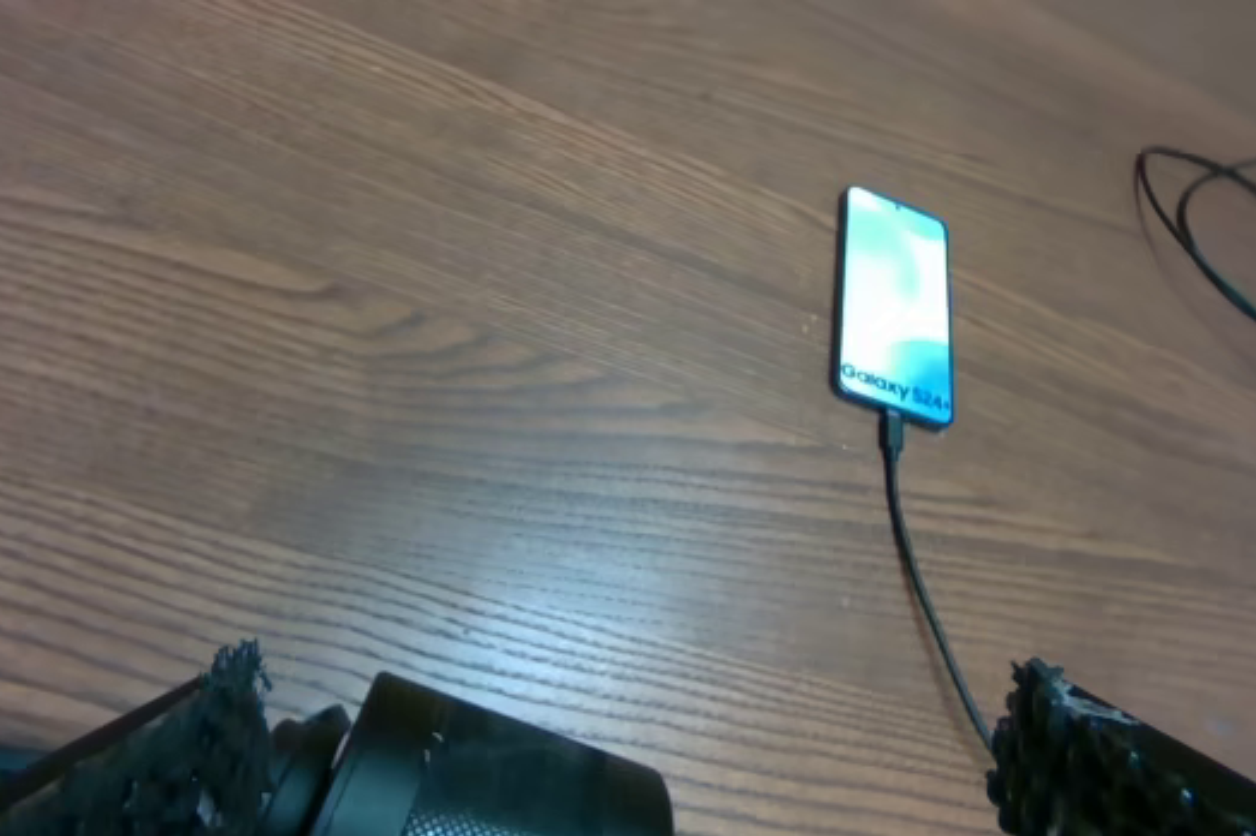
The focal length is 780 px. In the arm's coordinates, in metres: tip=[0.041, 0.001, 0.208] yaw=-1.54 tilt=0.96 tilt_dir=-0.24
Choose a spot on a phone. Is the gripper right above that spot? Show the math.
Phone: at (894, 373)
Going straight down, the gripper lands at: (413, 775)
Offset right in the picture ~ 0.232 m
Offset up in the picture ~ 0.211 m
Picture right, in the arm's axes = (cos(yaw), sin(yaw)) = (cos(-1.54), sin(-1.54)) = (0.031, -1.000)
Picture up, in the arm's axes = (-sin(yaw), cos(yaw)) = (1.000, 0.031)
Move = offset right * picture right + offset up * picture up = 0.232 * (0.031, -1.000) + 0.211 * (1.000, 0.031) = (0.218, -0.225) m
Goal = tip + move = (0.041, 0.001) + (0.218, -0.225) = (0.259, -0.224) m
Length of the move = sqrt(0.218**2 + (-0.225)**2) = 0.313 m
Lined up (within 0.02 m)? 0.313 >= 0.02, so no
